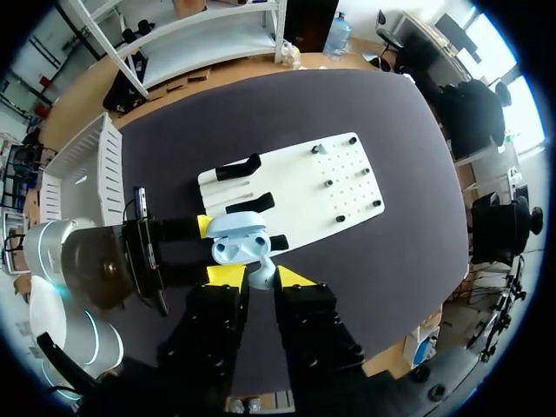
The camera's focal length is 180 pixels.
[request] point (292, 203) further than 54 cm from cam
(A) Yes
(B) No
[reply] B
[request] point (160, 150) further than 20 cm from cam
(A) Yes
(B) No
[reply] A
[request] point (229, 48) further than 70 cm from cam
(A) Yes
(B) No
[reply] A
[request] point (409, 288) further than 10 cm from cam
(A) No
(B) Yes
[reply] B
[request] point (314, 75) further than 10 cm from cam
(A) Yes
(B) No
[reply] A
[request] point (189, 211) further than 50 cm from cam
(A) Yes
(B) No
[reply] B
